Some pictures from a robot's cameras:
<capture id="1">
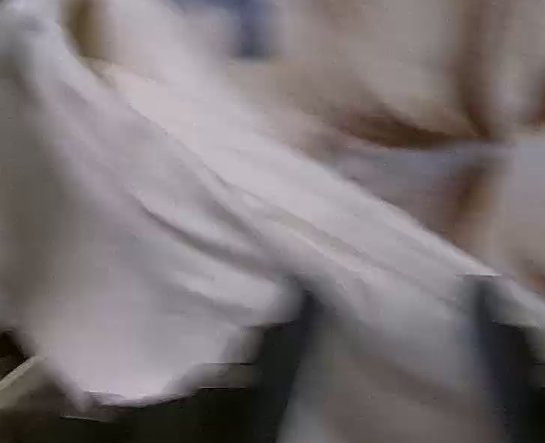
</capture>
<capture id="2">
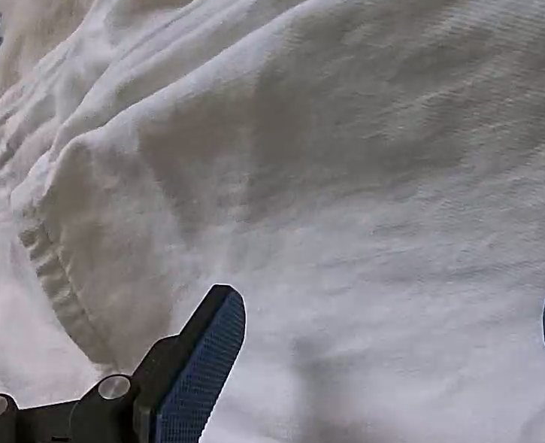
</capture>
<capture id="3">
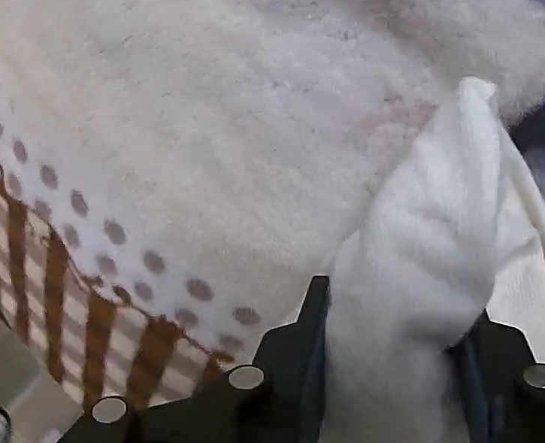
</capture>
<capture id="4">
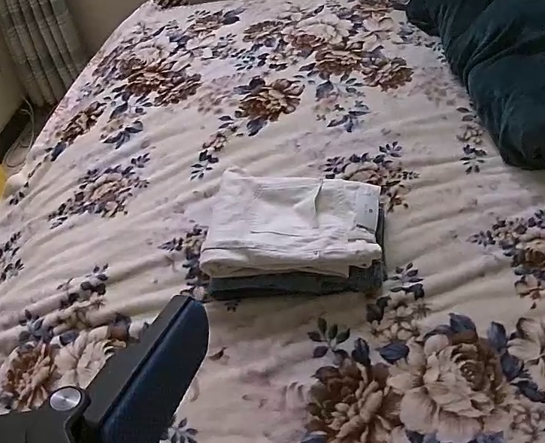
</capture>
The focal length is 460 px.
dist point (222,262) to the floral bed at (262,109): 50.5 cm
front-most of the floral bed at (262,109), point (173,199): point (173,199)
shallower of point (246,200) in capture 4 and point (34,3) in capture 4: point (246,200) in capture 4
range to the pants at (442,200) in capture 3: 9.9 cm
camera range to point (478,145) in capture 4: 91.8 cm
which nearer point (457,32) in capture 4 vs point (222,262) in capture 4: point (222,262) in capture 4
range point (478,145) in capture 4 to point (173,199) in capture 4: 66.4 cm
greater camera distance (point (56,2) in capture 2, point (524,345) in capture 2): point (56,2) in capture 2
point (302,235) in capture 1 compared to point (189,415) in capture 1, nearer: point (189,415) in capture 1
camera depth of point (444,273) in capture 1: 10.8 cm
